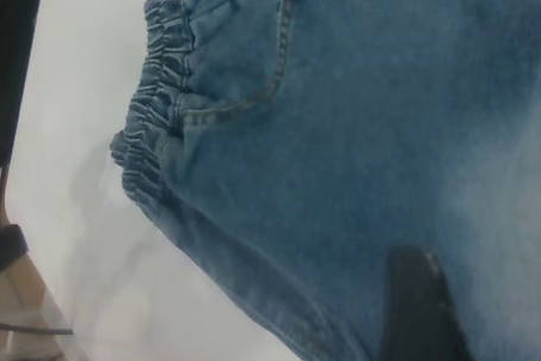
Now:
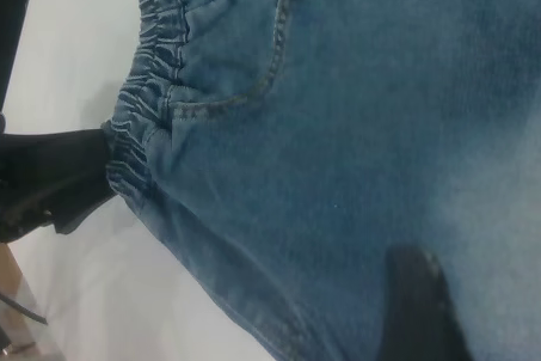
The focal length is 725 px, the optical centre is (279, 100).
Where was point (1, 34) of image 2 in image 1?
[12, 50]
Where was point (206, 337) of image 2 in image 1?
[229, 337]
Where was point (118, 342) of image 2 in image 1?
[144, 347]
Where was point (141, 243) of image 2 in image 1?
[161, 248]
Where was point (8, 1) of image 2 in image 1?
[17, 18]
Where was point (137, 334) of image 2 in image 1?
[163, 338]
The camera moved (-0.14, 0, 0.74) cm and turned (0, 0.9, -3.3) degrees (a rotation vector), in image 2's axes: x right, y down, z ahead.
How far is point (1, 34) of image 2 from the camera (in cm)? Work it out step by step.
Same point in image 1: (12, 50)
Lens distortion: small
Without the rotation = (12, 50) rotated by (0, -0.9, 3.3) degrees = (2, 34)
Parallax in x = 2 - 1 = 1 px, too small to triangulate
Estimated depth ≈ 165.9 cm
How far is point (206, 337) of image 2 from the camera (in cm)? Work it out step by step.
Same point in image 1: (229, 337)
Lens distortion: small
Without the rotation = (229, 337) rotated by (0, -0.9, 3.3) degrees = (204, 334)
Parallax in y = 334 - 337 = -3 px, too small to triangulate
Estimated depth ≈ 47.7 cm
